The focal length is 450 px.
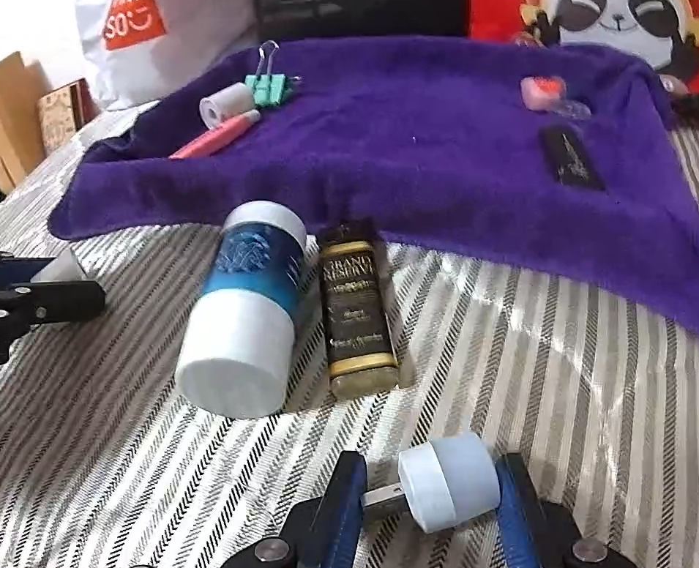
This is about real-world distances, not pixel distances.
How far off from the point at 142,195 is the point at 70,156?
25.8 centimetres

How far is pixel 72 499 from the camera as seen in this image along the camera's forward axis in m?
0.129

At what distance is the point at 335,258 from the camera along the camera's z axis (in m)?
0.176

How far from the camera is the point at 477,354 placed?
5.72 inches

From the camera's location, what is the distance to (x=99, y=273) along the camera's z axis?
22.4 centimetres

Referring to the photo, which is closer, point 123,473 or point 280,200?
point 123,473

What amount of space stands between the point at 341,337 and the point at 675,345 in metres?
0.121

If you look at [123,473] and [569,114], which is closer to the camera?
[123,473]

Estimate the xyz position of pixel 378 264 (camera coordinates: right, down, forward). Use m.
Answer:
(0.012, -0.008, 0.184)

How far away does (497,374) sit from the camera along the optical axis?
0.455 feet

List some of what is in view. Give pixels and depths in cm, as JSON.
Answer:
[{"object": "small pale-blue round USB adapter", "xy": [451, 490], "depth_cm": 9.4}, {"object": "dark gold-labelled bottle", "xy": [356, 307], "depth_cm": 15.7}, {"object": "blue-and-white bottle", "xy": [247, 307], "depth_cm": 13.6}]

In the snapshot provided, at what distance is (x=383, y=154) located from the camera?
24.1 centimetres

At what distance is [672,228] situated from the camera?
0.126m

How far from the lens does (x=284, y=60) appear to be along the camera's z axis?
359mm

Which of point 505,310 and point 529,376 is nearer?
point 529,376

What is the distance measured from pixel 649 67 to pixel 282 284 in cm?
28.0

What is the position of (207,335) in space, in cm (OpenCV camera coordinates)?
(-4.2, 1.4, 12.7)
